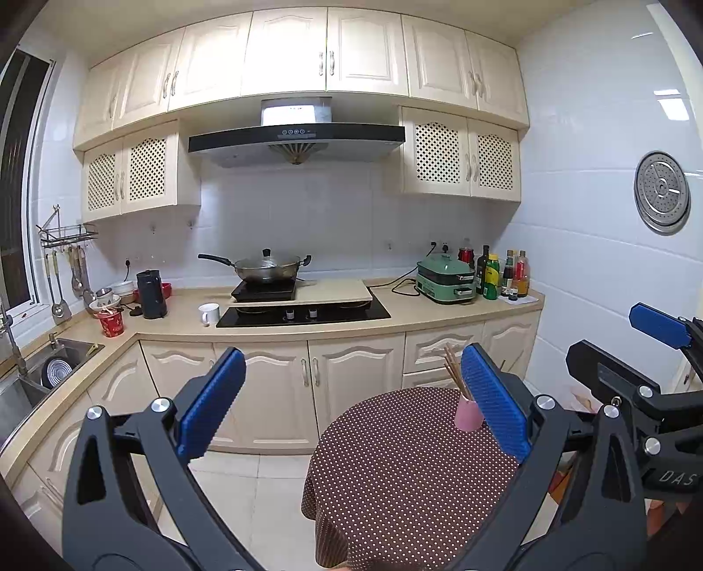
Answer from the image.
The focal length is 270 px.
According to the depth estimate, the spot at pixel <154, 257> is 135.6 cm from the camera.
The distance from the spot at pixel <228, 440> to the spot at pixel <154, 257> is 115.1 cm.
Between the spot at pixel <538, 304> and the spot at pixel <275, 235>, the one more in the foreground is the spot at pixel <538, 304>.
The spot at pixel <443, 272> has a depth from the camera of 121.6 cm.
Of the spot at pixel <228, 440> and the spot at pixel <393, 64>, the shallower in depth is the spot at pixel <393, 64>.
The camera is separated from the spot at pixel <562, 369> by 99.2 cm.
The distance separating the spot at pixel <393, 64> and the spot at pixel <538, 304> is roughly 136.1 cm.
